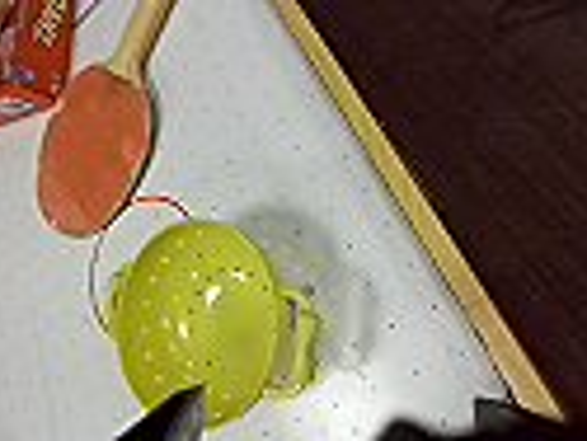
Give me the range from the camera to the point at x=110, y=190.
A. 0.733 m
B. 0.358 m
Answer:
B
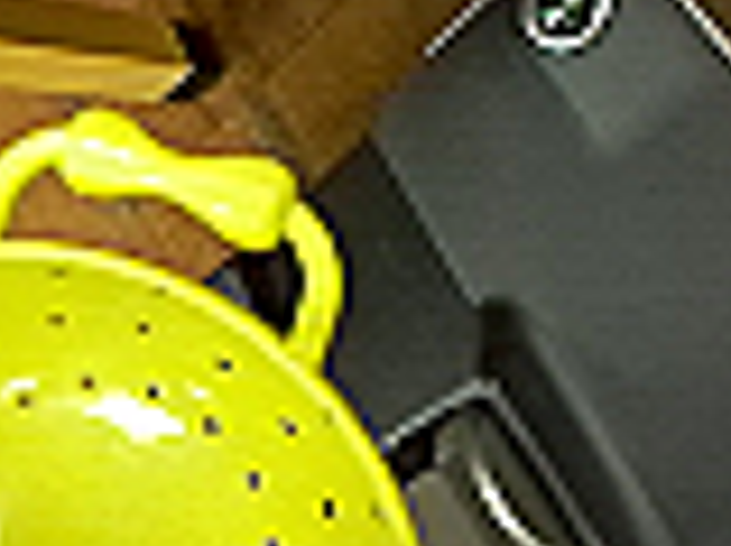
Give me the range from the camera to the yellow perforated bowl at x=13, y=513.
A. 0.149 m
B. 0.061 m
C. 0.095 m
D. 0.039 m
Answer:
A
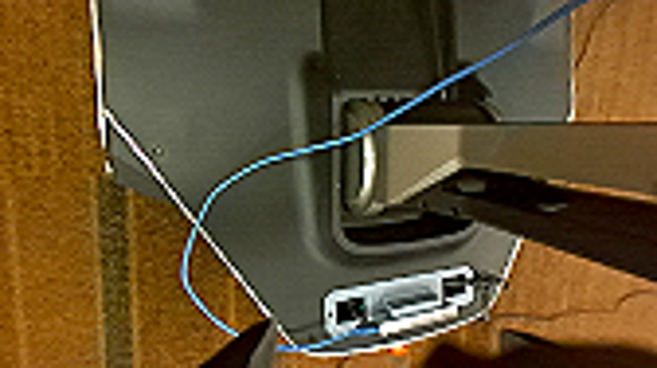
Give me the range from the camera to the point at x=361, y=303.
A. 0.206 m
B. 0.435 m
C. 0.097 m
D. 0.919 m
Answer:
B
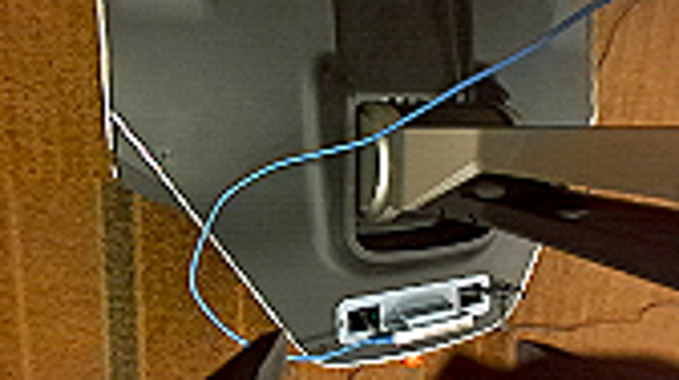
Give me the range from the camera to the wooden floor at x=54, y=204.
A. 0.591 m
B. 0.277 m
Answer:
A
